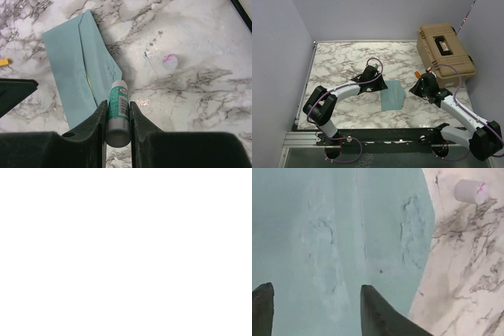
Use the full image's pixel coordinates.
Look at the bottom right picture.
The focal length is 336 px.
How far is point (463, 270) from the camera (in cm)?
34.9
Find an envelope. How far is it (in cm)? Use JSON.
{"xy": [269, 194], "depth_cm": 19.1}
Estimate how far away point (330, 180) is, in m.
0.214
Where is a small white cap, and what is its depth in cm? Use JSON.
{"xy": [471, 191], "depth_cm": 29.0}
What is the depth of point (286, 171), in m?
0.194
